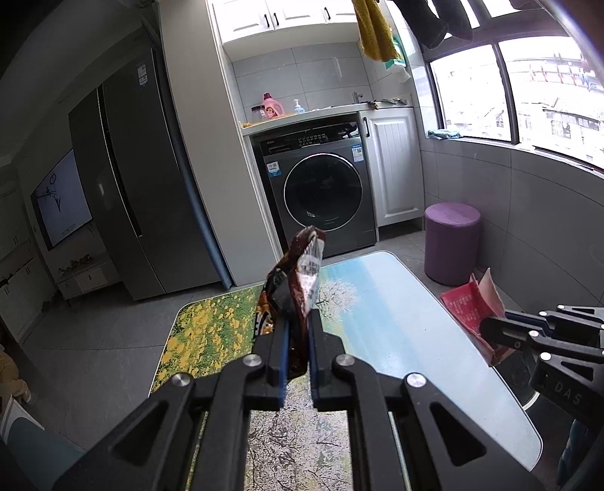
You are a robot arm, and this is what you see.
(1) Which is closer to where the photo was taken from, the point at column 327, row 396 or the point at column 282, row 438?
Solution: The point at column 327, row 396 is in front.
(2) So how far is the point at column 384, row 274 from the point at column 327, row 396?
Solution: About 46.4 cm, straight-line.
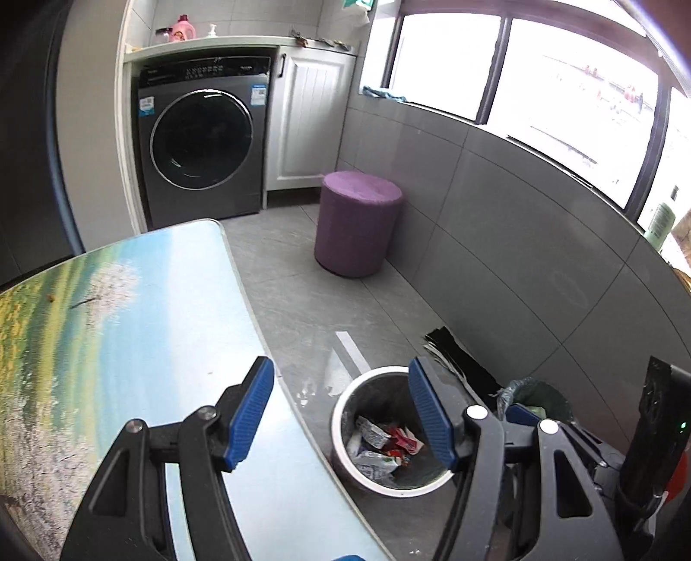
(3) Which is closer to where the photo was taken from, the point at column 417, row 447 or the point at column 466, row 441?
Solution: The point at column 466, row 441 is in front.
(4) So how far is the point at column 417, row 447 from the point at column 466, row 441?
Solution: About 52.6 cm, straight-line.
